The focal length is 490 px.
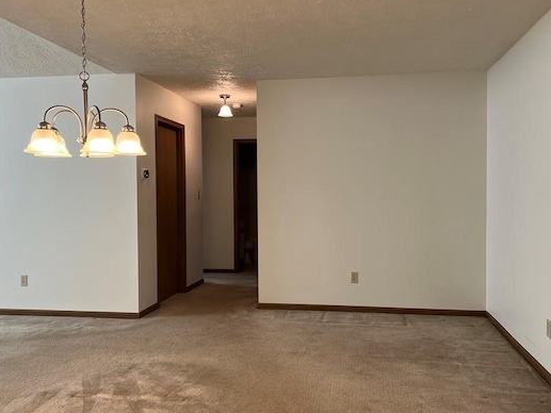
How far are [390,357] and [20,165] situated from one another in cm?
402

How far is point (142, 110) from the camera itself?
4.91 meters

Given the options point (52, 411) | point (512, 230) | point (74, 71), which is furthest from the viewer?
point (74, 71)

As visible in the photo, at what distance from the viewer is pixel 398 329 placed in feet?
14.3

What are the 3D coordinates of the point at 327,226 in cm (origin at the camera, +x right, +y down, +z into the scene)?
(54, 20, 505)

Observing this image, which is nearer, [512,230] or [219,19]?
[219,19]

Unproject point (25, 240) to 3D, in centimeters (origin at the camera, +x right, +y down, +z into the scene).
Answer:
(-256, 34, 501)

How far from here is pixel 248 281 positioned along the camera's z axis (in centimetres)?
686

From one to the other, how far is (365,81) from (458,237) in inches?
71.9

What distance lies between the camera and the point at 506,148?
4097 millimetres

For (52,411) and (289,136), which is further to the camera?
(289,136)

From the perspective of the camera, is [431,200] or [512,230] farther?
[431,200]

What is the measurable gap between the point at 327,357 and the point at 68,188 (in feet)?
10.1

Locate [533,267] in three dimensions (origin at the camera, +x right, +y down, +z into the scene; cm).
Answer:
(181, 43, 342)

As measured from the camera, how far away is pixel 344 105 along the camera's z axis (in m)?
5.01

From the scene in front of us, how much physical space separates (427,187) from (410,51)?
142cm

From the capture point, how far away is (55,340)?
414cm

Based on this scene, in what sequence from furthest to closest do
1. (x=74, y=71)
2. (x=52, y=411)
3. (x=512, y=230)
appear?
1. (x=74, y=71)
2. (x=512, y=230)
3. (x=52, y=411)

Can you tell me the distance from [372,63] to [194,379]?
306 centimetres

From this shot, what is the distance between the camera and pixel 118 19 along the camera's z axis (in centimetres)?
326

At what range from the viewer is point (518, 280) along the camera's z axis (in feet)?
12.4

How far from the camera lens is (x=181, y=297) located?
579cm

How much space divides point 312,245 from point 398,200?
98 cm
